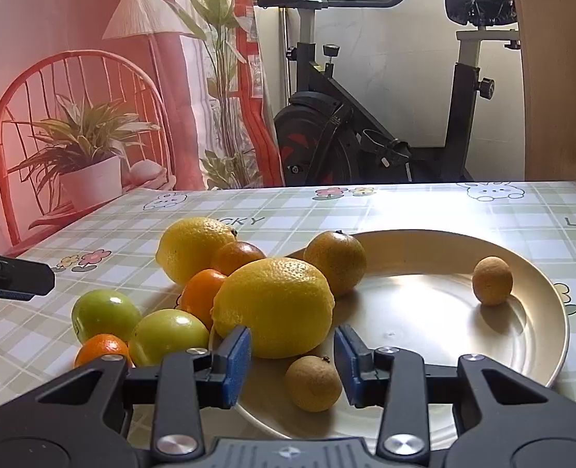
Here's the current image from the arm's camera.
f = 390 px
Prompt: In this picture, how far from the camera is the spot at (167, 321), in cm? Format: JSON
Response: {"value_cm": 18.8}

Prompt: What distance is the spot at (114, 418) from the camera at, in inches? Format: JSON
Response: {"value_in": 2.6}

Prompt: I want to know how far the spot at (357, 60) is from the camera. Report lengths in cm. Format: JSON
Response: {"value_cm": 132.3}

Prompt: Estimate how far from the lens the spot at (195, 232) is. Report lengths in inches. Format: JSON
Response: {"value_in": 10.9}

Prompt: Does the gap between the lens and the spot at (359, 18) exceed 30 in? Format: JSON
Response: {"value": true}

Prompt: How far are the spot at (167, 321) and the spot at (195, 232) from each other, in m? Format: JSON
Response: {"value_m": 0.100}

